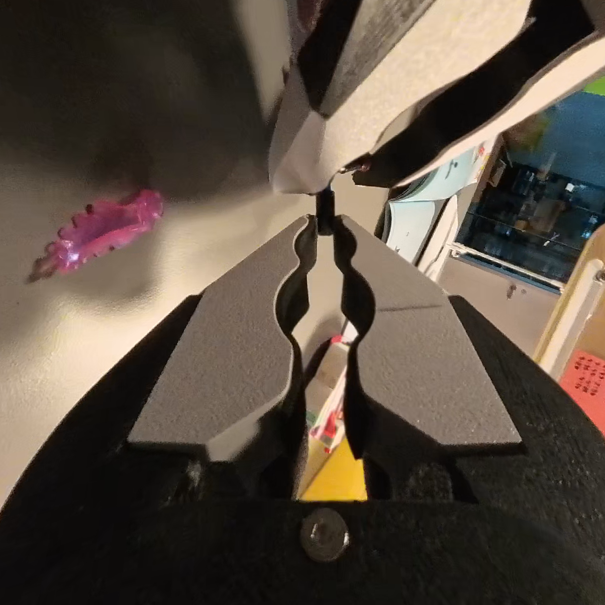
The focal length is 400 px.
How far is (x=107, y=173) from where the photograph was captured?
0.091 m

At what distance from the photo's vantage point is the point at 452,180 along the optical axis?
29.3 centimetres

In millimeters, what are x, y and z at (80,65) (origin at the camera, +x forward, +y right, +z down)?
(75, -42, -46)

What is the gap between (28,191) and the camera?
0.080 metres

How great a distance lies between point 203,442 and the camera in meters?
0.069

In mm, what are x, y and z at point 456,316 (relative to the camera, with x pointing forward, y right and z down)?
(88, 34, 3)

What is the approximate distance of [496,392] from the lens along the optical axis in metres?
0.073

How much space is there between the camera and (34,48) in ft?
0.224

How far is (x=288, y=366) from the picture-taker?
0.261 ft

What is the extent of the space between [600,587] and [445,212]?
1.374 ft

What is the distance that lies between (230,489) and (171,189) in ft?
0.252

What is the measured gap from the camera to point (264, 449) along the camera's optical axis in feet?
0.247

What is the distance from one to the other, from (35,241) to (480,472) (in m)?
0.092

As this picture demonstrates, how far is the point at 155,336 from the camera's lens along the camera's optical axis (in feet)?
0.291

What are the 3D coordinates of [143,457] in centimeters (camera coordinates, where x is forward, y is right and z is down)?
(6.8, -2.4, 2.3)
